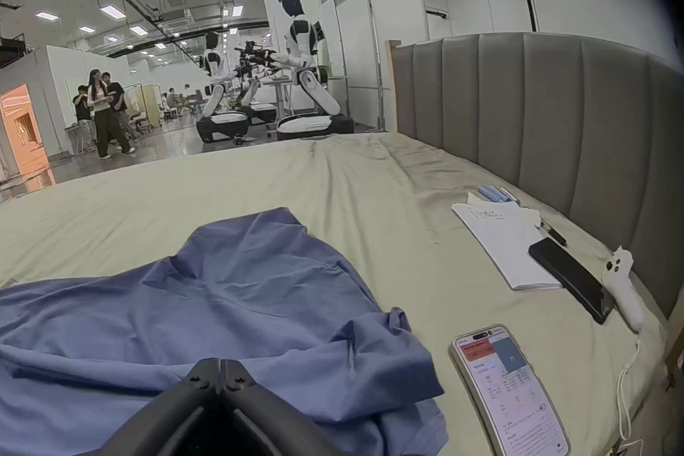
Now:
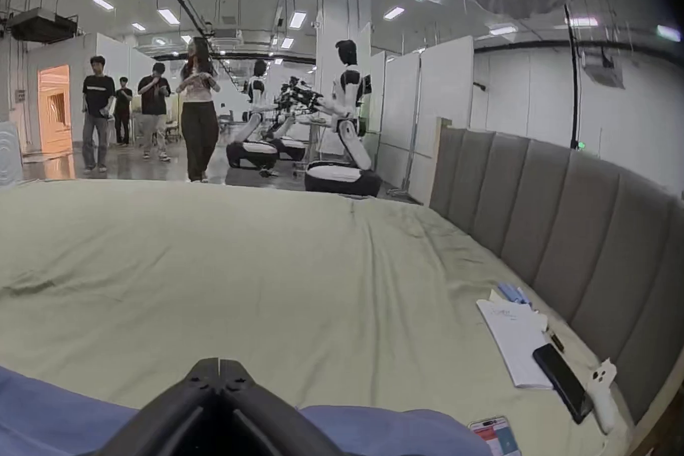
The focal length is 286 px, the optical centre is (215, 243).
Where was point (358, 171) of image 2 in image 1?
[328, 118]
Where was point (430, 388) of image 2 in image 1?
[399, 304]
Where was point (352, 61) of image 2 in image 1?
[298, 11]
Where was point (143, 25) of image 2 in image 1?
[91, 27]
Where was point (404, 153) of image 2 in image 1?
[373, 92]
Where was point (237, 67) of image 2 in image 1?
[194, 45]
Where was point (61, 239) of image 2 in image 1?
[26, 241]
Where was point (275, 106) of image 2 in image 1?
[236, 74]
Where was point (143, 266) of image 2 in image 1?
[95, 244]
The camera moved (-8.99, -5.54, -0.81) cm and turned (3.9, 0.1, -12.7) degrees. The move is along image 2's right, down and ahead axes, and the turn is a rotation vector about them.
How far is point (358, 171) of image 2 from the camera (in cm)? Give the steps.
Match in image 1: (328, 118)
Lens distortion: too large to triangulate
Estimated depth ≈ 234.4 cm
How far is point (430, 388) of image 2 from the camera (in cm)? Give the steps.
Match in image 1: (399, 304)
Lens distortion: too large to triangulate
Estimated depth ≈ 24.7 cm
